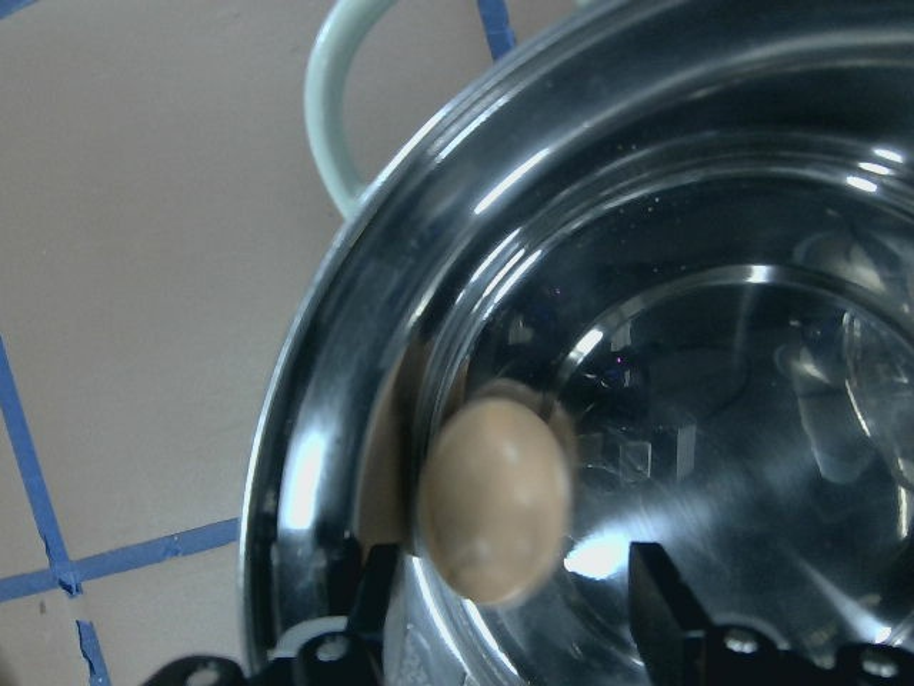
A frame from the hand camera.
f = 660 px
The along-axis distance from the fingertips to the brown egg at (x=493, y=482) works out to 2 cm.
